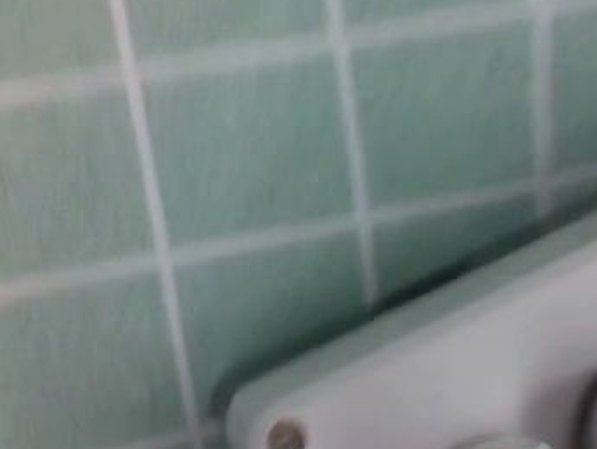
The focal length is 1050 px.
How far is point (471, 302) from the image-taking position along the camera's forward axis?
18.9 centimetres

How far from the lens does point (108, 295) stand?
0.782 feet

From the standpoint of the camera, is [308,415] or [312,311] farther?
[312,311]

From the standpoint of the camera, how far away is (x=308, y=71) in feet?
0.797

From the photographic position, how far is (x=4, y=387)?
0.236m

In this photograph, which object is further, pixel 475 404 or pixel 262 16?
pixel 262 16

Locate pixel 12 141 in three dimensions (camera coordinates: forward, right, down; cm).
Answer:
(23.3, -6.2, -1.8)

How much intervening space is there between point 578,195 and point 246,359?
0.298ft

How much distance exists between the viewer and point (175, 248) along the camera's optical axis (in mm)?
240

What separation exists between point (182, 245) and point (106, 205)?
0.062 ft

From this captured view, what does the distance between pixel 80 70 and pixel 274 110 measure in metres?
0.043

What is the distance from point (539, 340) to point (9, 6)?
0.433 feet

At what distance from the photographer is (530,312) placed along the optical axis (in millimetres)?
189

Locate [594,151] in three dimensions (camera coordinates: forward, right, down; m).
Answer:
(0.257, 0.073, -0.018)

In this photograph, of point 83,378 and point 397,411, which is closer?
point 397,411

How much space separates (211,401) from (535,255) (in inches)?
3.35

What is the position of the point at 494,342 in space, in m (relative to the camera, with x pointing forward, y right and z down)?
(0.188, 0.035, 0.021)

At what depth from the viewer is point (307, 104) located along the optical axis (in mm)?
244

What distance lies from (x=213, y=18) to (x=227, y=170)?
0.034 m

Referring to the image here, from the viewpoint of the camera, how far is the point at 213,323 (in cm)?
24.3

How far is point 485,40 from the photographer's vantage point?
250mm
